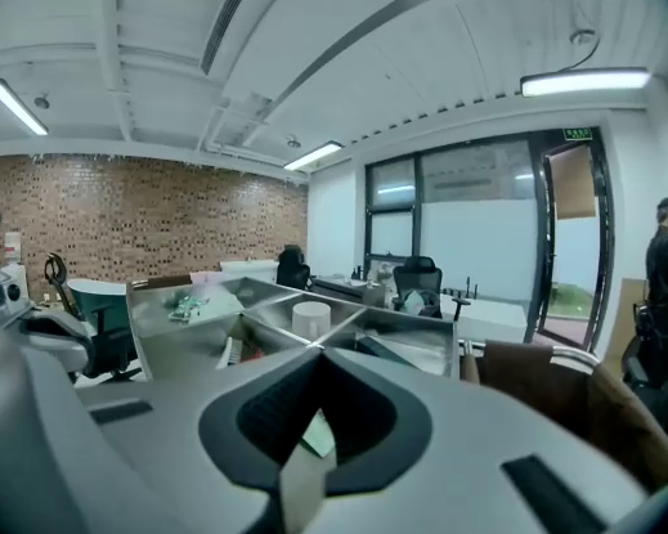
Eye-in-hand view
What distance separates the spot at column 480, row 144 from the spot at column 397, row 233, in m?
1.731
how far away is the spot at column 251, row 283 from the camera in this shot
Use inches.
29.7
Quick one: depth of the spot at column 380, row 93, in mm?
1679
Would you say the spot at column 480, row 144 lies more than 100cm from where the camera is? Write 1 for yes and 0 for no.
1
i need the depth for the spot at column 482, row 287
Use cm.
218.8
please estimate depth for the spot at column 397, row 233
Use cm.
294.2
